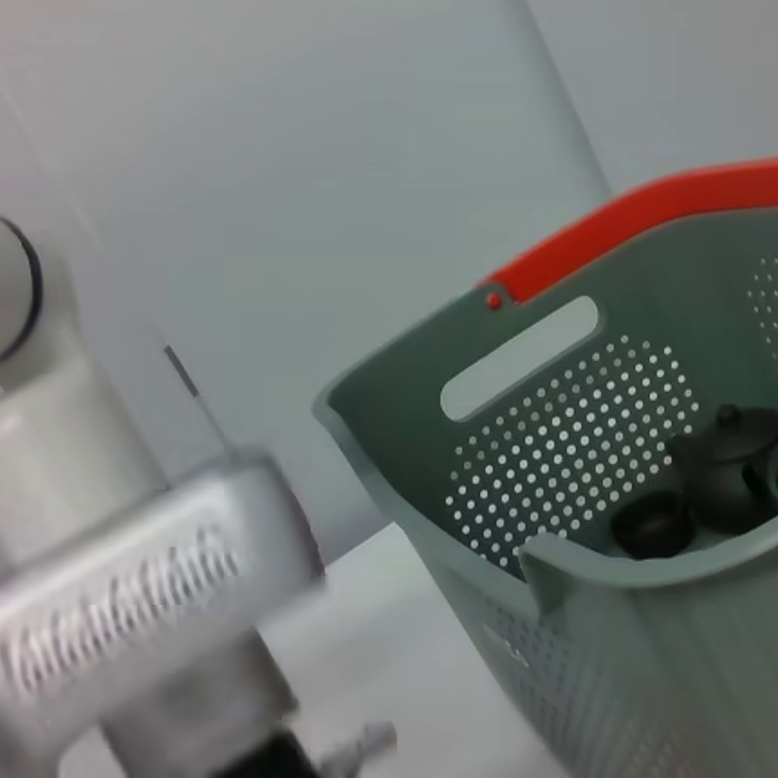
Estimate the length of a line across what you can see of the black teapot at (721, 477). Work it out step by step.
Physical size ≈ 6.9 cm
Endpoints: (709, 525), (740, 406)
Size in pixels = √((740 − 709)² + (525 − 406)²) = 123 px
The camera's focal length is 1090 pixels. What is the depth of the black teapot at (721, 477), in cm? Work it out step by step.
Distance from the camera = focal length × physical size / size in pixels = 1090 × 6.9 / 123 = 61.1 cm
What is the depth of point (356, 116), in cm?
81.3
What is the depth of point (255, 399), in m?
0.83
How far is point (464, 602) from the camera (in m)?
0.48
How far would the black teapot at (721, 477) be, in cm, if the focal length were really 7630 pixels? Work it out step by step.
Distance from the camera = focal length × physical size / size in pixels = 7630 × 6.9 / 123 = 428.0 cm
